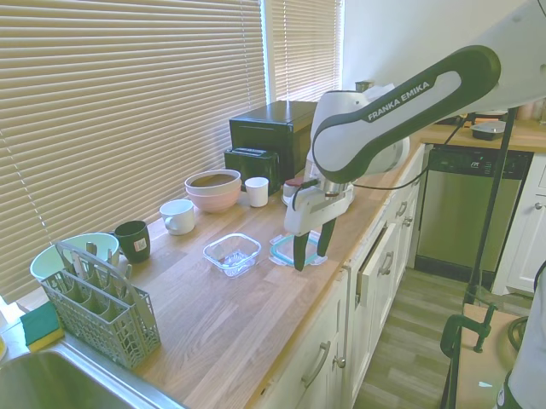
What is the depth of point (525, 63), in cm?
36.2
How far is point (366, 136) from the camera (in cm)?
45.6
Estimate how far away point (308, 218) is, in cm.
62.5
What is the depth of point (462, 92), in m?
0.381
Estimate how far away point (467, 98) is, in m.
0.382
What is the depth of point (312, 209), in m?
0.631
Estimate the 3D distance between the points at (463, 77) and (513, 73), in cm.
5.0
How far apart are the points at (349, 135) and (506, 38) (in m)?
0.199
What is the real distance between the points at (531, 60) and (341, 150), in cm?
22.7
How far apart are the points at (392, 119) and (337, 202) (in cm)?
28.8
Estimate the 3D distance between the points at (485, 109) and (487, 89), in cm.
3.7
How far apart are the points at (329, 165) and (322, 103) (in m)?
0.157
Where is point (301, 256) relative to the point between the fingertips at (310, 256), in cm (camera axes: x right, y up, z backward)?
-2.5, 0.8, 5.1
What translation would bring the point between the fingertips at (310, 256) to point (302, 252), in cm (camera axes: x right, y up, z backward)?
-2.4, 1.7, 5.7
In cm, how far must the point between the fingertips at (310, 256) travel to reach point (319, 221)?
10.7
